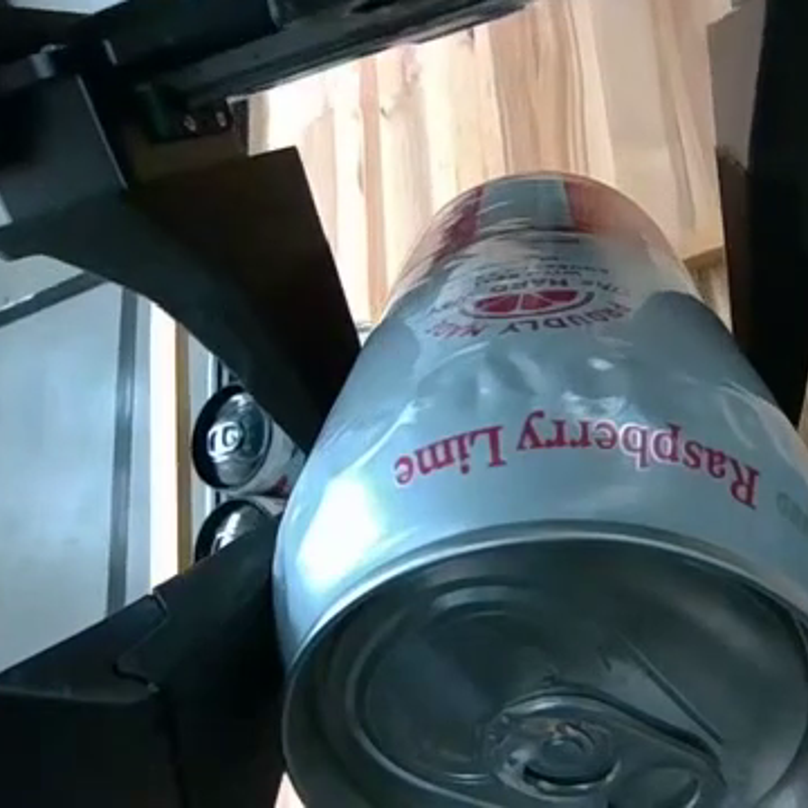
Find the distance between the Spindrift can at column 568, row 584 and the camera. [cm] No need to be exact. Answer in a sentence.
The camera is separated from the Spindrift can at column 568, row 584 by 7 centimeters.
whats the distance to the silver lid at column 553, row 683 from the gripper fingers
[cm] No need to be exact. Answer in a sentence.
The distance from the fingertips to the silver lid at column 553, row 683 is 4 centimeters.
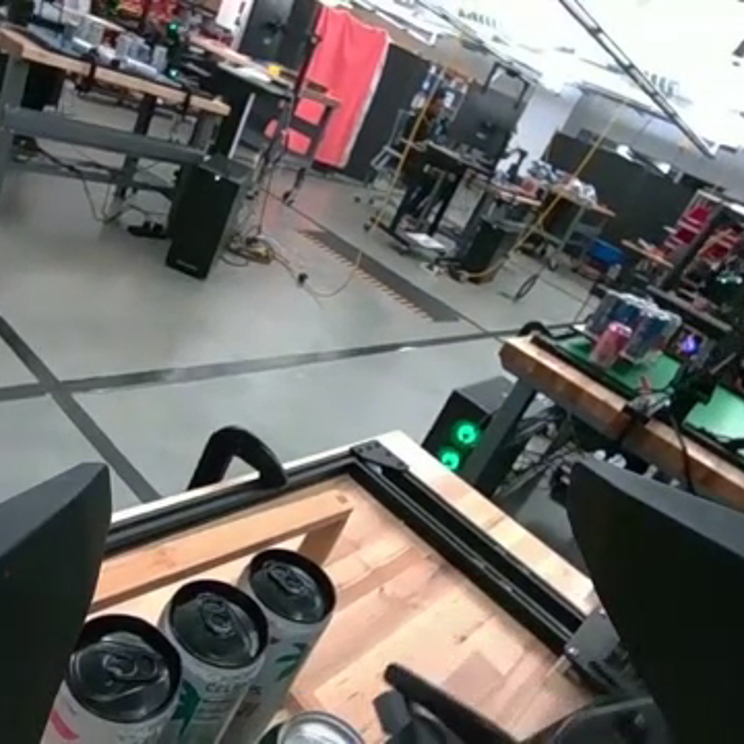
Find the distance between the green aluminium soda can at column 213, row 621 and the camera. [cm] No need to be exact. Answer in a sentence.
The camera is separated from the green aluminium soda can at column 213, row 621 by 34 centimeters.
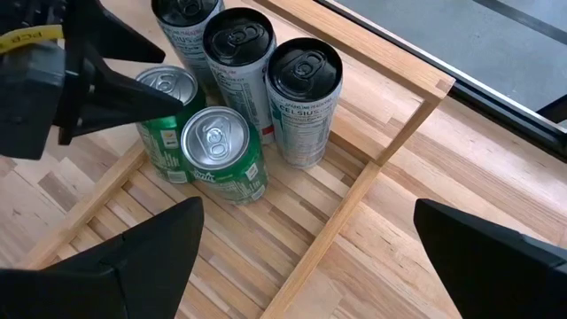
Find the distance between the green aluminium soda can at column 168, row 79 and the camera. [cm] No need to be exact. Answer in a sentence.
The camera is separated from the green aluminium soda can at column 168, row 79 by 24 centimeters.
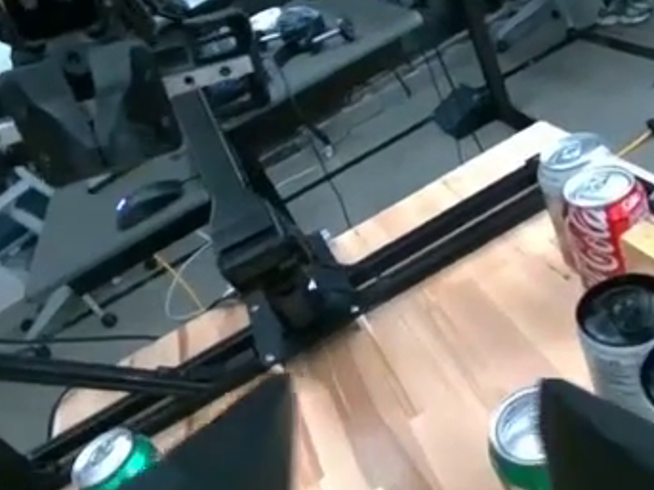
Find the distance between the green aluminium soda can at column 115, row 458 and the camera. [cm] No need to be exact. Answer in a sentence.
The camera is separated from the green aluminium soda can at column 115, row 458 by 48 centimeters.
